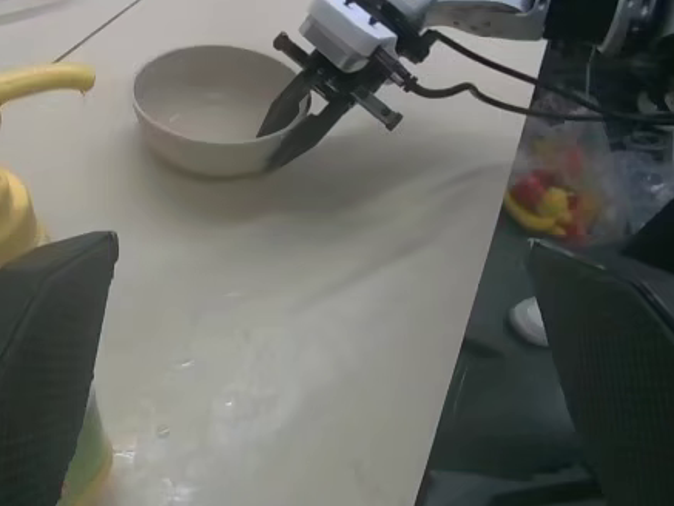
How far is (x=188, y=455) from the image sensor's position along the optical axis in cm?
32.2

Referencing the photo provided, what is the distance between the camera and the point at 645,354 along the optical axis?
0.244ft

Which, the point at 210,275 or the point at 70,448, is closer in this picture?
the point at 70,448

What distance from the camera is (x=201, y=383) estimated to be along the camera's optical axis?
34.8cm

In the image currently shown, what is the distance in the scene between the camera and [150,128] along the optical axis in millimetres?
398

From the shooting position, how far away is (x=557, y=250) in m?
0.096

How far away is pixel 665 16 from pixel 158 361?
36.2cm

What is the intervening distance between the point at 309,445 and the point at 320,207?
0.173 m

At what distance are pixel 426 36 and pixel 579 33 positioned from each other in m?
0.096

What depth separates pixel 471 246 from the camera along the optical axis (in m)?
0.448

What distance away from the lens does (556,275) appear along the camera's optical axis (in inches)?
3.79

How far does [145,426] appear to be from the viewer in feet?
1.070

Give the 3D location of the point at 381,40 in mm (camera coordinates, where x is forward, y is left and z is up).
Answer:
(364, -27, 129)

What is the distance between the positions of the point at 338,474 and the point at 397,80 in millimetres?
239

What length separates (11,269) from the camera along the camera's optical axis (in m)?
0.076

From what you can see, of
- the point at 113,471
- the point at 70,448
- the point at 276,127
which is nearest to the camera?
the point at 70,448

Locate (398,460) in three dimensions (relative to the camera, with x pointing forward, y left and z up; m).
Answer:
(0.343, -0.033, -0.112)

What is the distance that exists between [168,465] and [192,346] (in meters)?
0.071

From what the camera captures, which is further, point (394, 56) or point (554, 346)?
point (394, 56)

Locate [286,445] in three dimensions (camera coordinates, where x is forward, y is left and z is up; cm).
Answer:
(33.5, 2.8, -10.4)

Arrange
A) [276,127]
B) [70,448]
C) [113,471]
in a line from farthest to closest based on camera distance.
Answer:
[276,127] → [113,471] → [70,448]
